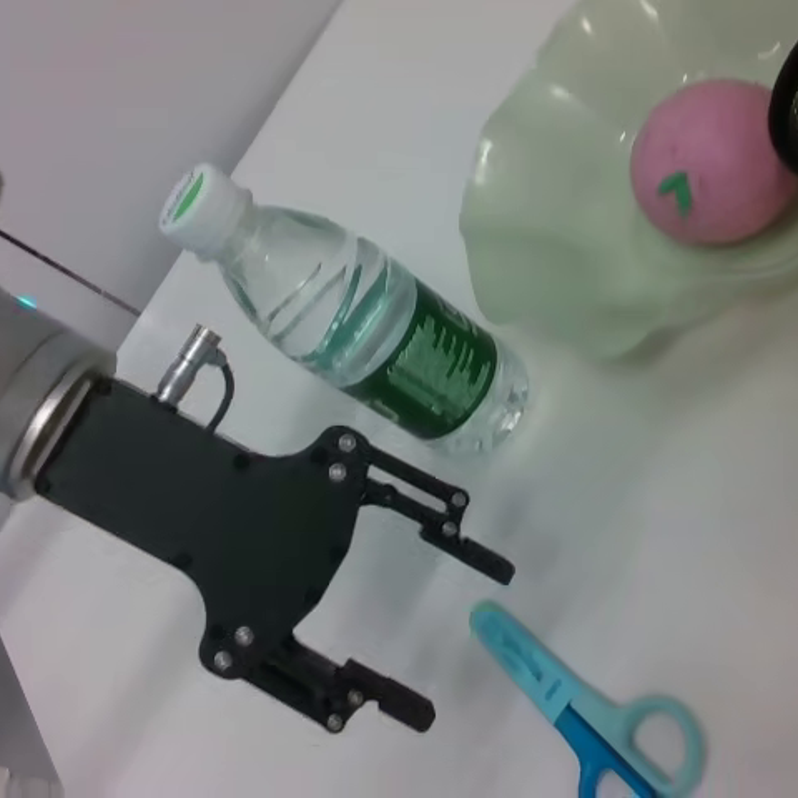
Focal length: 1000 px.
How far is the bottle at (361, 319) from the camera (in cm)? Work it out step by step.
Real size ≈ 17.8 cm
Edge pixels: (170, 197), (518, 420)
Apparent size = √((518 - 170)² + (420 - 197)²) = 413 px
Depth = focal length × real size / apparent size = 1000 × 17.8 / 413 = 43.1 cm
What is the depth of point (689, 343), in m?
0.414
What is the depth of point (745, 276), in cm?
35.8
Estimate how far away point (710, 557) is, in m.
0.360
